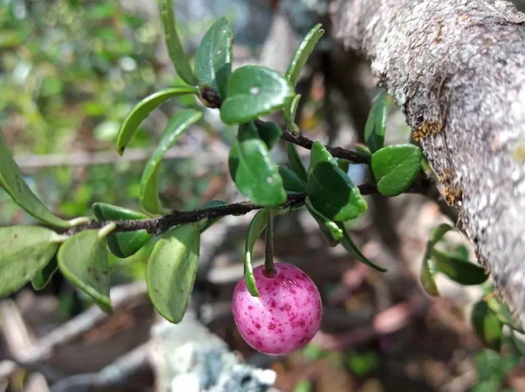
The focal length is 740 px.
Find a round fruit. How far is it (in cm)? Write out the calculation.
Pixel: (277, 310)
Opposite edges: (244, 338), (312, 281)
Size in the image = √((312 − 244)² + (338 − 281)²) = 89 px
Actual size ≈ 1.2 cm
Depth = focal length × actual size / size in the image = 740 × 1.2 / 89 = 10.0 cm
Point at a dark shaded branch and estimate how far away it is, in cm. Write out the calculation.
Pixel: (217, 213)
Opposite edges: (67, 234), (429, 184)
Size in the image = √((429 − 67)² + (234 − 184)²) = 365 px
Actual size ≈ 4.3 cm
Depth = focal length × actual size / size in the image = 740 × 4.3 / 365 = 8.7 cm
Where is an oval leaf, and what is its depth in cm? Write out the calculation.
Pixel: (158, 155)
Opposite edges: (143, 207), (185, 109)
Size in the image = √((185 − 143)² + (207 − 109)²) = 107 px
Actual size ≈ 1.2 cm
Depth = focal length × actual size / size in the image = 740 × 1.2 / 107 = 8.3 cm
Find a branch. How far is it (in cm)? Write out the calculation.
Pixel: (288, 136)
Opposite edges: (201, 95), (369, 161)
Size in the image = √((369 − 201)² + (161 − 95)²) = 180 px
Actual size ≈ 2.2 cm
Depth = focal length × actual size / size in the image = 740 × 2.2 / 180 = 9.0 cm
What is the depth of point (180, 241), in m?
0.09
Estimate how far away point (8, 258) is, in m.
0.08
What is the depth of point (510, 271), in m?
0.07
